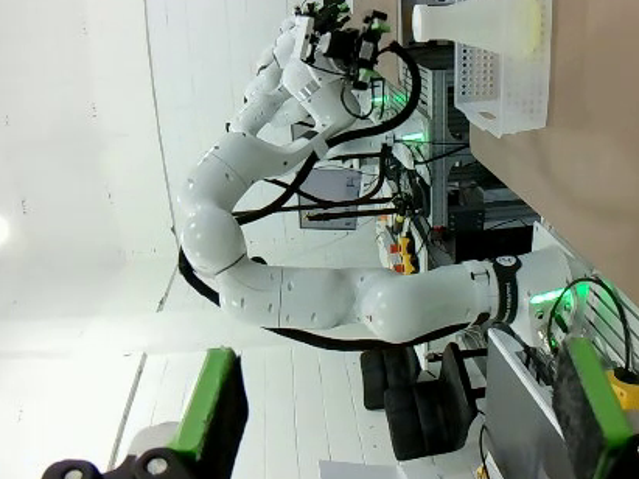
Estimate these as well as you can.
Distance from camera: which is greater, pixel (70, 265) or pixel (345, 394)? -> pixel (70, 265)
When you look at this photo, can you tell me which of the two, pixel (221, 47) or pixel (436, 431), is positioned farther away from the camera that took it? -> Pixel (221, 47) lies farther out.
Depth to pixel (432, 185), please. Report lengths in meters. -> I'd say 2.01 meters.
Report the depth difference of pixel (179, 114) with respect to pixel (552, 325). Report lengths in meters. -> The gap is 3.80 meters.
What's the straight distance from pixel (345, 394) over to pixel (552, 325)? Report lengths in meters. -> It comes to 2.72 meters.
